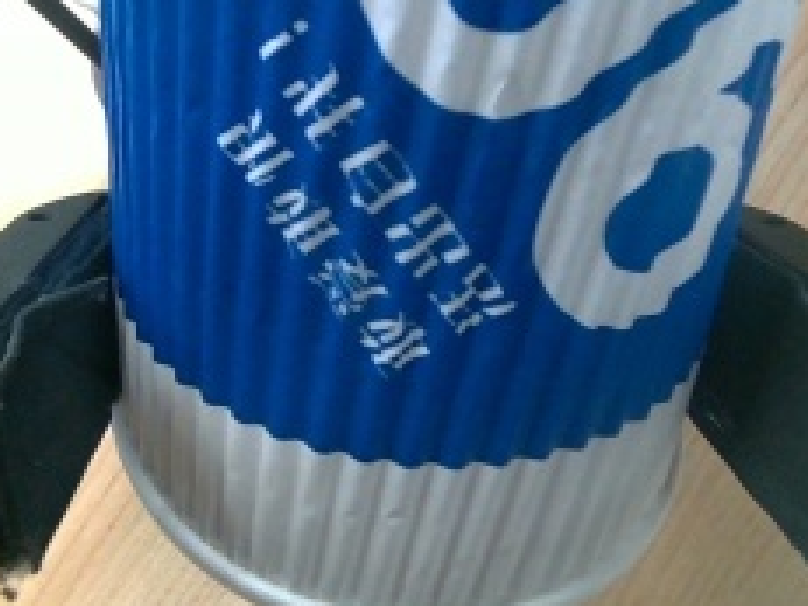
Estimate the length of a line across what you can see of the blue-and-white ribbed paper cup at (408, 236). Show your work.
Physical span ≈ 5.7 cm
Endpoints: (117, 236), (729, 236)
Span in the image = 729 - 117 = 612 px
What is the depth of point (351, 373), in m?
0.07
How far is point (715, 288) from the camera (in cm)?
7.3
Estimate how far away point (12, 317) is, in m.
0.07
